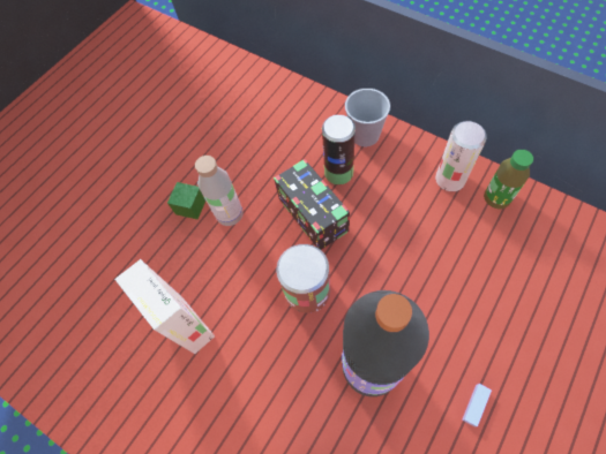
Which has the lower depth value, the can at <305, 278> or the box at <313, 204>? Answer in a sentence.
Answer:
Pretty sure it's the can.
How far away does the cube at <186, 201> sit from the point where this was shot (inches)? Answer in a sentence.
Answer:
That's 29.7 inches.
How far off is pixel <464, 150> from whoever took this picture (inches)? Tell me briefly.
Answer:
26.0 inches from the camera.
